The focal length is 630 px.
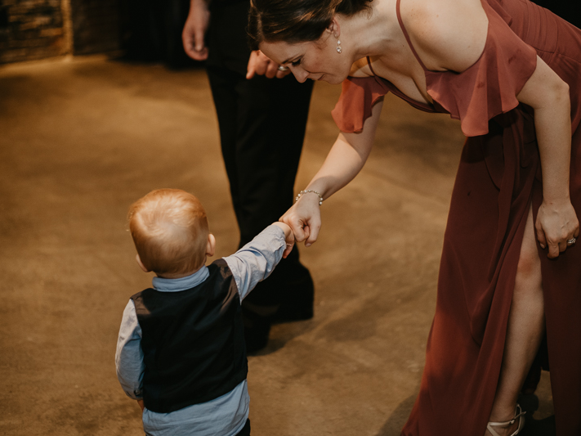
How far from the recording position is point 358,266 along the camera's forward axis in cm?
291

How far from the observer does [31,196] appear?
344cm

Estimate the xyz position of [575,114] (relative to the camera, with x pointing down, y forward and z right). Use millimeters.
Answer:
(-252, 1530, 698)

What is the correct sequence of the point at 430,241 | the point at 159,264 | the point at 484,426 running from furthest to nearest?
the point at 430,241 > the point at 484,426 > the point at 159,264

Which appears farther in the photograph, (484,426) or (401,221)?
(401,221)

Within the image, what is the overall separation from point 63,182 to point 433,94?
2.72 meters

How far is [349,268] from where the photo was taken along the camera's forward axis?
2.89m

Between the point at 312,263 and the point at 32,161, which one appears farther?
the point at 32,161

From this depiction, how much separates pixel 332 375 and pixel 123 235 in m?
1.39

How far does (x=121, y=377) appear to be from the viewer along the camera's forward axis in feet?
4.59

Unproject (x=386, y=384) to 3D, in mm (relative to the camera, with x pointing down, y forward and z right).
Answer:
(582, 2198, 336)

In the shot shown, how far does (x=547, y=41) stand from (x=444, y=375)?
0.93 metres

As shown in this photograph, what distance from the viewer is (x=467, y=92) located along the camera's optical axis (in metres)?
1.41

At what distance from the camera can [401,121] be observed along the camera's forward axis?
188 inches

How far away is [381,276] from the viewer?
9.29 ft

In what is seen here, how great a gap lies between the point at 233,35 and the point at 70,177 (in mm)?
1961

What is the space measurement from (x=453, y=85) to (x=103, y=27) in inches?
212

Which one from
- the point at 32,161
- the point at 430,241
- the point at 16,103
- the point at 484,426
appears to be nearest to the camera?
the point at 484,426

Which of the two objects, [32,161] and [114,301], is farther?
[32,161]

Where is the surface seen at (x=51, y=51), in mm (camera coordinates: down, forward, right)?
(-1562, 5885, -2236)

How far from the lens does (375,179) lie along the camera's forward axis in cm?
375

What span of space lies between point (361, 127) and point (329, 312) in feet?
3.42

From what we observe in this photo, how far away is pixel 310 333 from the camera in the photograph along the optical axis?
247cm
